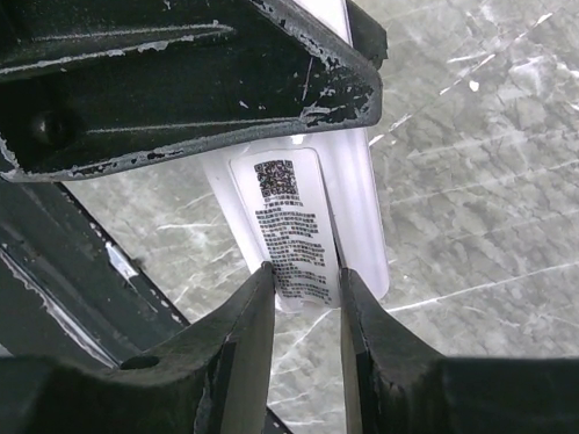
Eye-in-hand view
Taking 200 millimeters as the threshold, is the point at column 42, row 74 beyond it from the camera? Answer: No
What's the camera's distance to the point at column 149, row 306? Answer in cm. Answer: Approximately 33.7 centimeters
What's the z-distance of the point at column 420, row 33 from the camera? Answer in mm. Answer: Approximately 275 millimeters
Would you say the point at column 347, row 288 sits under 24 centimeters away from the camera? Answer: Yes
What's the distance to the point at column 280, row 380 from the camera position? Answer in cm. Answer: Approximately 35.0 centimeters
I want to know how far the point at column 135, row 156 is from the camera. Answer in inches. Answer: Approximately 4.1 inches
